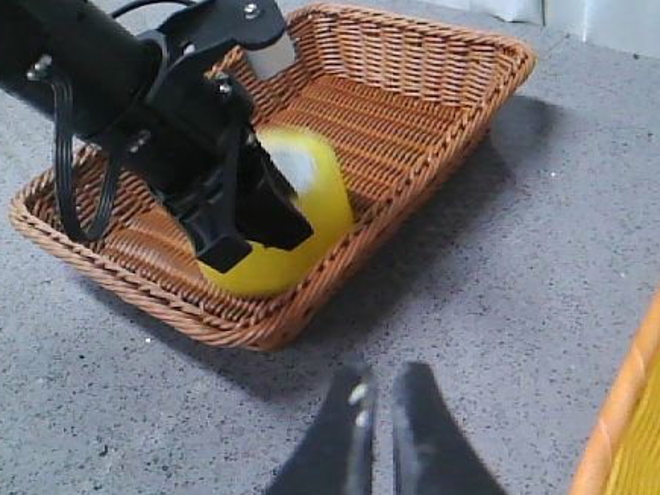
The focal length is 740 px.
| measured depth of the point at (34, 436) | 45.1 centimetres |
| the point at (622, 312) depth estimate | 44.1 centimetres |
| distance from camera to the point at (0, 135) | 71.6 centimetres |
